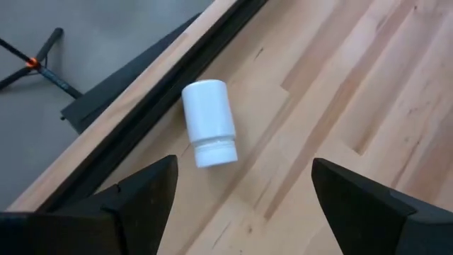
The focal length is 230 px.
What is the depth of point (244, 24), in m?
0.249
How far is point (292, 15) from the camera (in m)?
0.260
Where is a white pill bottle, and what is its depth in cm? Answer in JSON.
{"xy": [205, 94], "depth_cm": 19.1}
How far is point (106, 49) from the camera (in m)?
1.090
